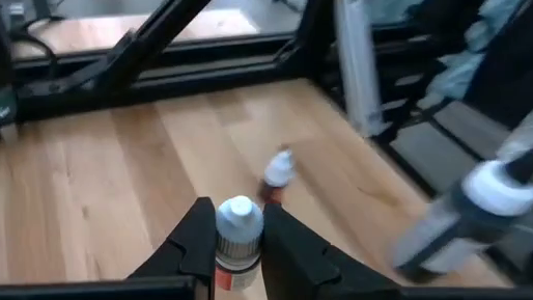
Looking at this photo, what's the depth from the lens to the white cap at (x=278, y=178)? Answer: 23.3 cm.
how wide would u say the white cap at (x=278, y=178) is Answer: 2.4 cm.
